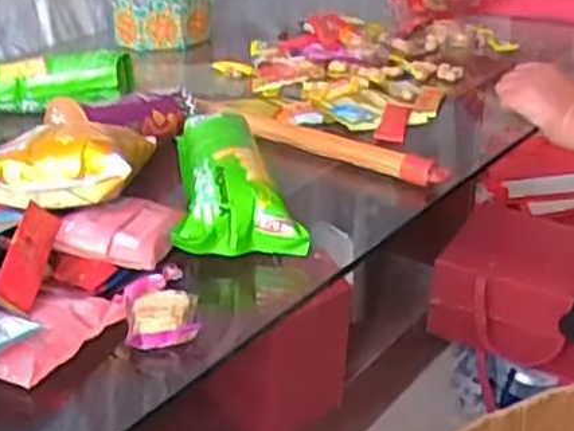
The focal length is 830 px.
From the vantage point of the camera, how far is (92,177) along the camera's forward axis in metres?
0.633

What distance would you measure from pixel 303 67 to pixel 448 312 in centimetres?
38.6

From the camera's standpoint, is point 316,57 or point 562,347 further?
point 316,57

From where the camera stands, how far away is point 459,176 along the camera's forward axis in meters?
0.806

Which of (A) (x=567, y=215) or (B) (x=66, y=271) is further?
(A) (x=567, y=215)

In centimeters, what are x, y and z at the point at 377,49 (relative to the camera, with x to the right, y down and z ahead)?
(12.6, -23.4, 116.3)

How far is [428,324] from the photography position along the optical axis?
1131 millimetres

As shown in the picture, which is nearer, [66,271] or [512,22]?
[66,271]

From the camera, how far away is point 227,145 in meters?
0.748

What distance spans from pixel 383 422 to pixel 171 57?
0.650m

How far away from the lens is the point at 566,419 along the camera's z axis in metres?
0.831

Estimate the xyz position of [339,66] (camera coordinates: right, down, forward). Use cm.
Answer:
(6.9, -19.8, 109.9)

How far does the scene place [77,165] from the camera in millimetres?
648

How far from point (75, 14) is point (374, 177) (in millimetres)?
730

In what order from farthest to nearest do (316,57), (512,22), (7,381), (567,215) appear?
(567,215) > (512,22) > (316,57) > (7,381)

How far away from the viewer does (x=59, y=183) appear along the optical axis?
63.3 cm

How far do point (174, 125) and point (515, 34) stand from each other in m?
0.754

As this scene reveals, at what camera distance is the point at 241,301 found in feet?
2.279

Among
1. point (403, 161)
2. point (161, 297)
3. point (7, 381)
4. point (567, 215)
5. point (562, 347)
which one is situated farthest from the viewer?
point (567, 215)

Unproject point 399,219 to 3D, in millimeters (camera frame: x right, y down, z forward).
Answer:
(118, 4, 876)

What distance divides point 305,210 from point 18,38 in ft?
2.073

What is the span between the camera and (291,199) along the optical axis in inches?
36.09

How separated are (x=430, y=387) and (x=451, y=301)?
0.223 m
